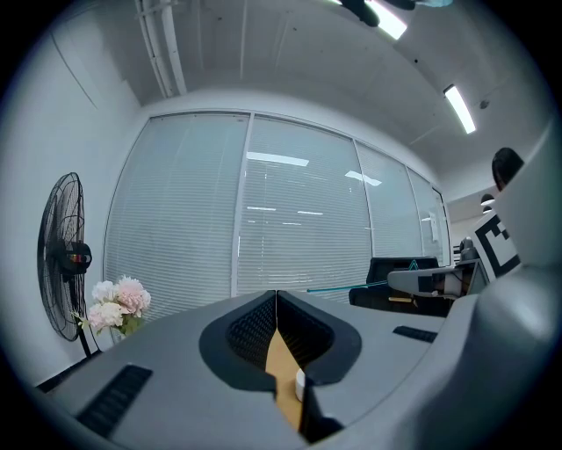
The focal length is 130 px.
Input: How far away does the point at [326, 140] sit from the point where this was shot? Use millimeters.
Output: ~1159 mm
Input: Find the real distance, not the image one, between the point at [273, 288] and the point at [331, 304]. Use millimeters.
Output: ~817 mm
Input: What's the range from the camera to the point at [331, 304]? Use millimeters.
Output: ~78 mm
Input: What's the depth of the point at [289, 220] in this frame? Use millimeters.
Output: ~918 mm
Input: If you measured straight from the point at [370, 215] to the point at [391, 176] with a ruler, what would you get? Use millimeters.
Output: ~808 mm
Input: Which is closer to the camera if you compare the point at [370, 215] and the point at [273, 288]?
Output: The point at [273, 288]
